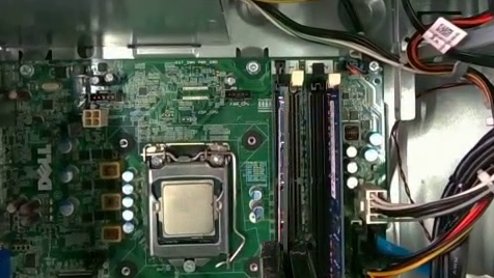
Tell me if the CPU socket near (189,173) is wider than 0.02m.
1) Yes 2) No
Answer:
1
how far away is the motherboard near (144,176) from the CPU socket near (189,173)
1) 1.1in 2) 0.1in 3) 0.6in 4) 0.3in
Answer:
1
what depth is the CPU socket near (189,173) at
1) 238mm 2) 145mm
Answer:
1
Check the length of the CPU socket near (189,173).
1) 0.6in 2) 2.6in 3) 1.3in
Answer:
2
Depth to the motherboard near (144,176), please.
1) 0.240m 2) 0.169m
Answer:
1
